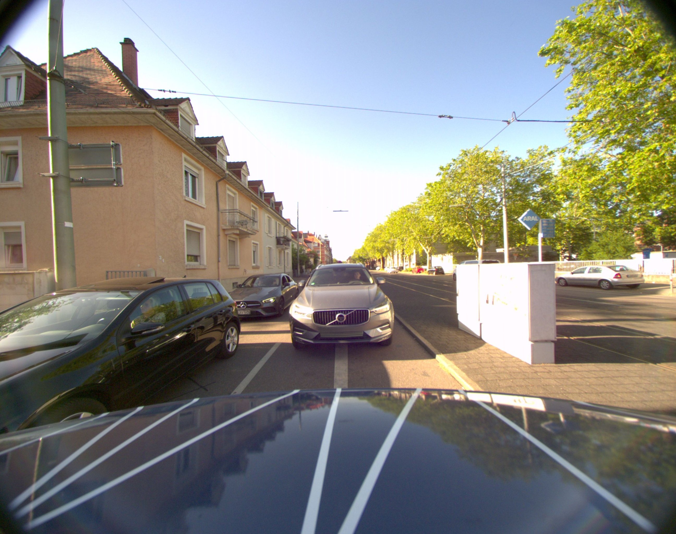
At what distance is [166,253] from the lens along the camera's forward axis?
9.90m

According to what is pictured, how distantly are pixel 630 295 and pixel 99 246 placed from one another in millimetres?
24421

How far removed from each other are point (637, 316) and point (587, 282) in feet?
36.7

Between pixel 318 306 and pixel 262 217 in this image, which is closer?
pixel 318 306

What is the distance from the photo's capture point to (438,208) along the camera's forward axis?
28.1 metres

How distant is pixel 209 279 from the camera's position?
13.0 m

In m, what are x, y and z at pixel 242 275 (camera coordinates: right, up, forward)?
(-7.08, -0.40, 17.42)

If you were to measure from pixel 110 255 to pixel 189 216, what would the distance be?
340cm

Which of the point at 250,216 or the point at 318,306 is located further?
the point at 250,216

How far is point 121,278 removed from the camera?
9.23 metres

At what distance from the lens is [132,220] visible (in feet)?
30.2

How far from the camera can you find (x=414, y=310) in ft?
27.0

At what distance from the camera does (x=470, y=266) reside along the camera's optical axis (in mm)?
19751

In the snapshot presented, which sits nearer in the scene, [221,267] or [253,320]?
[253,320]

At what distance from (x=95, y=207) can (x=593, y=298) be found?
2054cm

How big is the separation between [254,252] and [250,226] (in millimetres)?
2567

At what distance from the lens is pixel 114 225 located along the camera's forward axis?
30.2 ft

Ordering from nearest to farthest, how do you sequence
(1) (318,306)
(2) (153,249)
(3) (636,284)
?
1. (1) (318,306)
2. (2) (153,249)
3. (3) (636,284)

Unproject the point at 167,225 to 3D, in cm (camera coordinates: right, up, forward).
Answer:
(-725, 185, 1003)

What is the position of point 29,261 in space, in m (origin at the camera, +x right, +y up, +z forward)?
(-12.09, 0.32, 9.26)

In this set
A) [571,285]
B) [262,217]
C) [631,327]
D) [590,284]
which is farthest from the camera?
[262,217]

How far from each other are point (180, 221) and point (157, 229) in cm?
142

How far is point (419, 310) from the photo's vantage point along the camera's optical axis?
27.1ft
